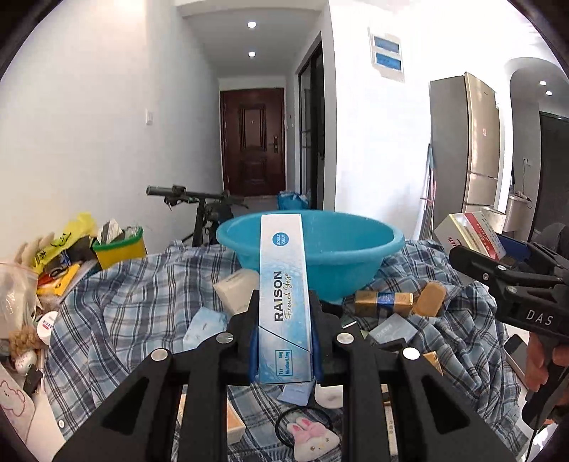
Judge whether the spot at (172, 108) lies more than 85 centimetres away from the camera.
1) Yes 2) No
1) Yes
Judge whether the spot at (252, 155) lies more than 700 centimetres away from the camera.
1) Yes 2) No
2) No
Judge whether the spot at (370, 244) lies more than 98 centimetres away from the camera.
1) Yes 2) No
2) No
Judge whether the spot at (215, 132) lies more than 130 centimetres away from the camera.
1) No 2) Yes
2) Yes
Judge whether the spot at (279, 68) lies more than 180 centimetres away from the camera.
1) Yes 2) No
1) Yes
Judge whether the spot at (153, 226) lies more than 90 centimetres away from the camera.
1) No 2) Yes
2) Yes
